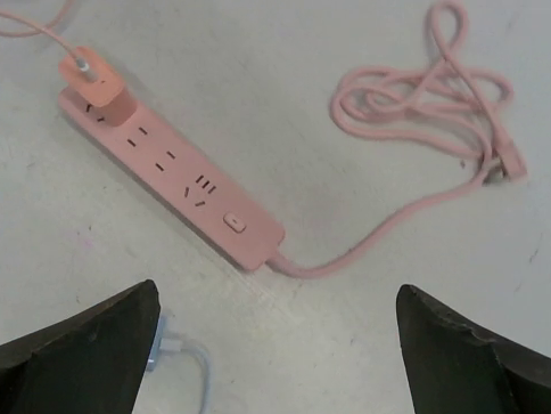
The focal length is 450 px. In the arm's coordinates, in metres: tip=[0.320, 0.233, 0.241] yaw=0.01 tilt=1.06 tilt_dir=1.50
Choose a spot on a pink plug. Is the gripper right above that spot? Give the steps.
Pink plug: at (90, 78)
Spot straight below the gripper: (250, 308)
Error right in the picture ≈ -0.115 m
Error up in the picture ≈ 0.150 m
Picture right, in the arm's axes = (cos(yaw), sin(yaw)) = (cos(0.01), sin(0.01)) = (1.000, 0.010)
Picture up, in the arm's axes = (-sin(yaw), cos(yaw)) = (-0.010, 1.000)
Move = error right × picture right + error up × picture up = -0.115 × (1.000, 0.010) + 0.150 × (-0.010, 1.000) = (-0.117, 0.149) m
Target = tip + move = (0.320, 0.233) + (-0.117, 0.149) = (0.203, 0.382) m
Length of the move = √((-0.117)² + 0.149²) = 0.189 m
Lined up (within 0.02 m)? 0.189 ≥ 0.02, so no
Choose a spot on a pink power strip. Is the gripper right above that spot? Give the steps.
Pink power strip: at (175, 175)
Spot straight below the gripper: (250, 308)
Error right in the picture ≈ -0.061 m
Error up in the picture ≈ 0.100 m
Picture right, in the arm's axes = (cos(yaw), sin(yaw)) = (cos(0.01), sin(0.01)) = (1.000, 0.010)
Picture up, in the arm's axes = (-sin(yaw), cos(yaw)) = (-0.010, 1.000)
Move = error right × picture right + error up × picture up = -0.061 × (1.000, 0.010) + 0.100 × (-0.010, 1.000) = (-0.062, 0.099) m
Target = tip + move = (0.320, 0.233) + (-0.062, 0.099) = (0.258, 0.332) m
Length of the move = √((-0.062)² + 0.099²) = 0.117 m
Lined up (within 0.02 m)? 0.117 ≥ 0.02, so no
